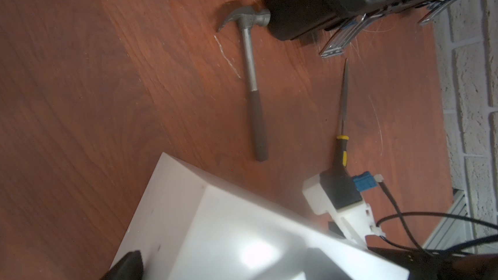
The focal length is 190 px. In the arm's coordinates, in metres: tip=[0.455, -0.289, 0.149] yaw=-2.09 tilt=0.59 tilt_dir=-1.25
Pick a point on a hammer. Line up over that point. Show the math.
Hammer: pixel (251, 81)
Where the gripper would land: (225, 253)
Gap right in the image ≈ 0.088 m
Gap up in the image ≈ 0.116 m
Image right, in the arm's axes = (cos(yaw), sin(yaw)) = (cos(-2.09), sin(-2.09)) = (-0.496, -0.868)
Image up, in the arm's axes = (-sin(yaw), cos(yaw)) = (0.868, -0.496)
Move = gap right * image right + gap up * image up = 0.088 * (-0.496, -0.868) + 0.116 * (0.868, -0.496) = (0.057, -0.134) m
Target = tip + move = (0.455, -0.289) + (0.057, -0.134) = (0.512, -0.423) m
Length of the move = sqrt(0.057^2 + (-0.134)^2) = 0.146 m
Lined up already (within 0.02 m)? 0.146 >= 0.02, so no
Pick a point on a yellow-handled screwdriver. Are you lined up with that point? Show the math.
Yellow-handled screwdriver: pixel (342, 134)
Where the gripper would land: (225, 253)
Gap right in the image ≈ 0.263 m
Gap up in the image ≈ 0.055 m
Image right, in the arm's axes = (cos(yaw), sin(yaw)) = (cos(-2.09), sin(-2.09)) = (-0.496, -0.868)
Image up, in the arm's axes = (-sin(yaw), cos(yaw)) = (0.868, -0.496)
Move = gap right * image right + gap up * image up = 0.263 * (-0.496, -0.868) + 0.055 * (0.868, -0.496) = (-0.083, -0.256) m
Target = tip + move = (0.455, -0.289) + (-0.083, -0.256) = (0.372, -0.545) m
Length of the move = sqrt((-0.083)^2 + (-0.256)^2) = 0.269 m
Lined up (within 0.02 m)? 0.269 >= 0.02, so no
